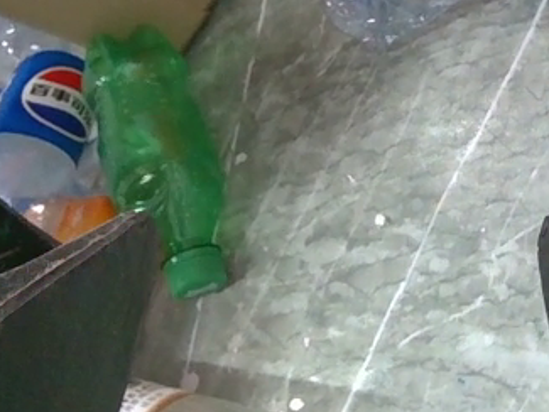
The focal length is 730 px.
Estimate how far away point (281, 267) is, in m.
0.376
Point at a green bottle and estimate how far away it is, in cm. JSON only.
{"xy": [156, 146], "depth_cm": 38.7}
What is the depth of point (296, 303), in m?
0.363
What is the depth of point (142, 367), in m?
0.421
